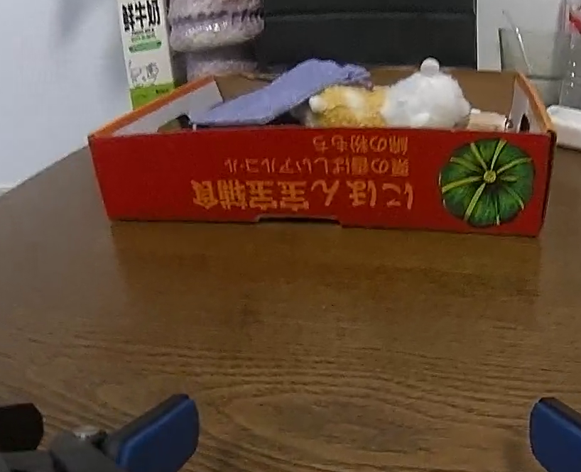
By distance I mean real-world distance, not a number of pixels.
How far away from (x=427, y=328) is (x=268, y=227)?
0.15 metres

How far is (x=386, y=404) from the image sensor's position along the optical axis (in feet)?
0.67

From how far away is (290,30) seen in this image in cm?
60.8

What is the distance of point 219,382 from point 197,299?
0.07 meters

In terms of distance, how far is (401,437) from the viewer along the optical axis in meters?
0.19

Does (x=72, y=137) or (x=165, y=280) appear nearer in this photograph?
(x=165, y=280)

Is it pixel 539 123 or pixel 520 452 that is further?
pixel 539 123

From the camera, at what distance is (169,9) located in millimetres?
658

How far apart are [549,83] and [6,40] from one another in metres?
0.98

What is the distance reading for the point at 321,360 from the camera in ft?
0.76

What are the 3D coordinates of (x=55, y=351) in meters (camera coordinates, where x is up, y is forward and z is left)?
(-0.060, 0.263, 0.129)

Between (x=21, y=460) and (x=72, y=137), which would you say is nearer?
(x=21, y=460)

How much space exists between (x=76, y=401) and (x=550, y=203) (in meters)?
0.33

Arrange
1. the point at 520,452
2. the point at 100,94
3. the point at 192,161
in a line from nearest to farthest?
the point at 520,452, the point at 192,161, the point at 100,94

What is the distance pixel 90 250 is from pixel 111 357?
5.38 inches

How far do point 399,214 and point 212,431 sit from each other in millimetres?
188

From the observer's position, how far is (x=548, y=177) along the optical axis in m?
0.29

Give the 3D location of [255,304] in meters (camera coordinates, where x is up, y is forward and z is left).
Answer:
(-0.036, 0.281, 0.019)

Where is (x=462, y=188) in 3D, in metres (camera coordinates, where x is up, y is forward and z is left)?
(0.030, 0.308, -0.104)

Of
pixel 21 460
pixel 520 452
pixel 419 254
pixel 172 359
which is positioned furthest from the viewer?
pixel 419 254

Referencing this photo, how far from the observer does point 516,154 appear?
28.8 centimetres

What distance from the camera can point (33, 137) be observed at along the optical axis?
99.0 cm

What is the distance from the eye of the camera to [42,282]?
335 millimetres
